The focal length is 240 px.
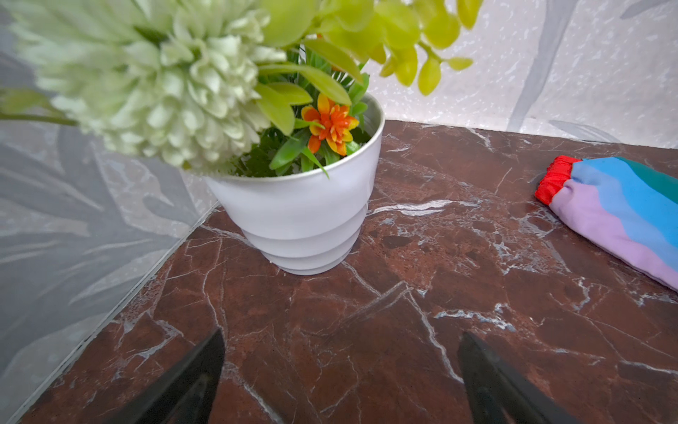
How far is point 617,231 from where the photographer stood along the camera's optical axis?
204mm

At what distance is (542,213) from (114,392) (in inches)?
15.43

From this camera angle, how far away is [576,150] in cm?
31.1

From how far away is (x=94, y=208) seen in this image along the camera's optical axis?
22.7 centimetres

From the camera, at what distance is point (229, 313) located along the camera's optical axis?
194mm

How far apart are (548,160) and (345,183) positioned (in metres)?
0.31

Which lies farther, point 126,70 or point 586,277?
point 586,277

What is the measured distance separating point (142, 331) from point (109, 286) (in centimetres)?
10.5

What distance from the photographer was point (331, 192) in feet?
0.43

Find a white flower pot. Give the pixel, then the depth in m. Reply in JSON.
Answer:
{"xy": [304, 220], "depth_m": 0.141}

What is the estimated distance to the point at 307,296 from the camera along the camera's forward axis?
19.9cm

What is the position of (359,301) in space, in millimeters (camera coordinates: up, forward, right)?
(-69, 193, 18)

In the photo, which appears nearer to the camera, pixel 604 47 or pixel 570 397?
pixel 570 397

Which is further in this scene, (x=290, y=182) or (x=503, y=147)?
(x=503, y=147)

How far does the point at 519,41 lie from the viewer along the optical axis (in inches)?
12.48

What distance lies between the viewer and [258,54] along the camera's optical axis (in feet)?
0.22

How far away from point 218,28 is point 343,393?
18.2 cm

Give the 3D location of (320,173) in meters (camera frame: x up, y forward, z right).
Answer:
(0.018, 0.120, -0.009)
